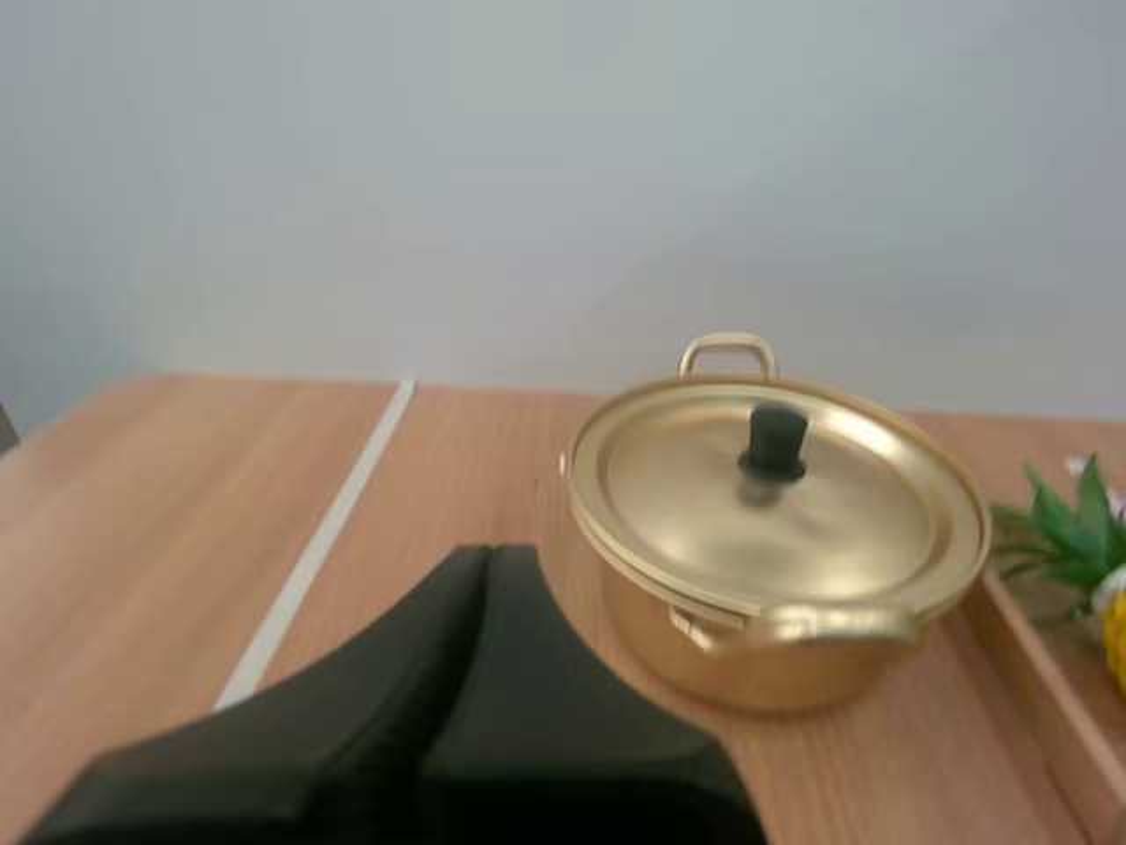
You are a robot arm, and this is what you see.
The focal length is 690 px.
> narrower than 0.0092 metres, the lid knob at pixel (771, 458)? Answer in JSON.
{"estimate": false}
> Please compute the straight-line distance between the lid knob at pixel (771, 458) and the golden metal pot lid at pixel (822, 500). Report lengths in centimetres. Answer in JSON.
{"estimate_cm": 2.8}
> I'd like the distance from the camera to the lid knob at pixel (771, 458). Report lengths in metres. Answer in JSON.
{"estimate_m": 0.279}
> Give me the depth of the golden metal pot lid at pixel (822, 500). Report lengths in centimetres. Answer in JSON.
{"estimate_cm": 28.1}
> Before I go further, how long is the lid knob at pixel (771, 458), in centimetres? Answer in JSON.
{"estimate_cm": 3.3}
